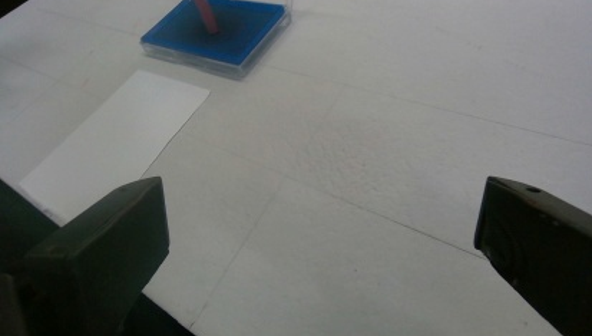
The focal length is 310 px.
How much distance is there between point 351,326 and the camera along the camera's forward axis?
16.0 cm

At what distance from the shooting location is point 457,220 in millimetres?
180

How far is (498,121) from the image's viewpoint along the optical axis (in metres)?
0.210

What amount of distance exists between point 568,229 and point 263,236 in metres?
0.155

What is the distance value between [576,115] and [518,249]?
18.7 centimetres

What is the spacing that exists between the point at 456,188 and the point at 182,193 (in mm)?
183

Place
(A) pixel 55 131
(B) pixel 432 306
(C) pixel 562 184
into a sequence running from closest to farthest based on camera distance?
(B) pixel 432 306
(C) pixel 562 184
(A) pixel 55 131

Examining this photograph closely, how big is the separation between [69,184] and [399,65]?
0.941 feet

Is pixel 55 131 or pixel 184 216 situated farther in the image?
pixel 55 131

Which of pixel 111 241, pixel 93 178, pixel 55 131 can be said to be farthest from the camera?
pixel 55 131

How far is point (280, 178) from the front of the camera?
0.215 metres

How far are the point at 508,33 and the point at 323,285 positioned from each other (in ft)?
0.808

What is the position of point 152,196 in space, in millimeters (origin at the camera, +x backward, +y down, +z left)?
(-82, 7, 38)

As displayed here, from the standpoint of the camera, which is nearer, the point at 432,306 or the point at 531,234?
the point at 531,234

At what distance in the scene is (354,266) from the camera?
17.6 cm

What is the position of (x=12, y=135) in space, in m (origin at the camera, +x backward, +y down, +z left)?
(-0.302, -0.032, 0.280)

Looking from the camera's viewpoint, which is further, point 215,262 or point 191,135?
point 191,135

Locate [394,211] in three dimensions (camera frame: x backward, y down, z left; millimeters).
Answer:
(-189, 26, -60)

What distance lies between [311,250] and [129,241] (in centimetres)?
12.8

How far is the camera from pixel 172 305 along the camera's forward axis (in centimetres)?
18.3

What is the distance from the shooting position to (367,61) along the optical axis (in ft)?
0.860

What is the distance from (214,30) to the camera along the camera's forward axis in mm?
297

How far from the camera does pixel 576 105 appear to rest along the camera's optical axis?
20.7 cm
